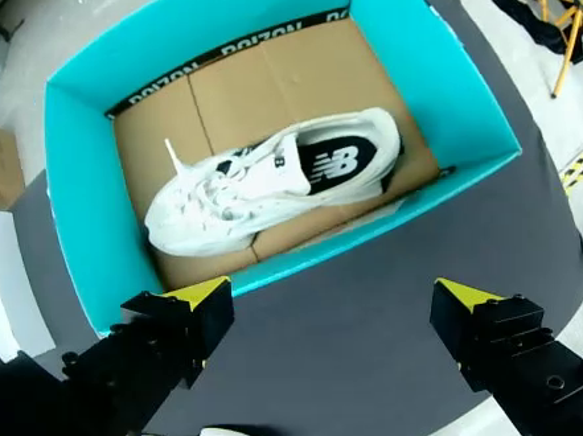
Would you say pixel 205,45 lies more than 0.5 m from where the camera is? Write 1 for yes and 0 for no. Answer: 0
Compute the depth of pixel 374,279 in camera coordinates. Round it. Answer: 0.33 m
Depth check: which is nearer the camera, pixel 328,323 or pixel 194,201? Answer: pixel 194,201
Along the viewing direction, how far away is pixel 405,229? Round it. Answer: 0.33 m
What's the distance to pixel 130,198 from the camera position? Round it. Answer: 0.34 m
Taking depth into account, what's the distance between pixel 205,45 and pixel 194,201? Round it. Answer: 0.21 m
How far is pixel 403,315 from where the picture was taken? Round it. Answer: 0.33 m
